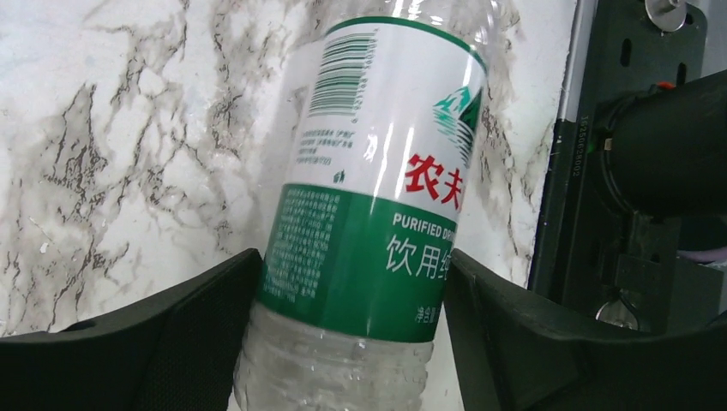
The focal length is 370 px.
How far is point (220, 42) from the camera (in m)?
0.153
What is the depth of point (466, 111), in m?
0.112
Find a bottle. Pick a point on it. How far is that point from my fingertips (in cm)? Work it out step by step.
Where the fingertips would meet: at (348, 256), depth ≈ 14.9 cm
Bottle: at (337, 354), depth ≈ 10.0 cm
Ahead = object depth − fingertip depth = 10.0 − 14.9 = -4.9 cm
Right of the fingertips ≈ -0.1 cm
Down from the fingertips ≈ 2.1 cm
Total distance = √(ahead² + right² + down²) = √((-4.9)² + (-0.1)² + 2.1²) = 5.3 cm
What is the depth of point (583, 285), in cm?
18.5
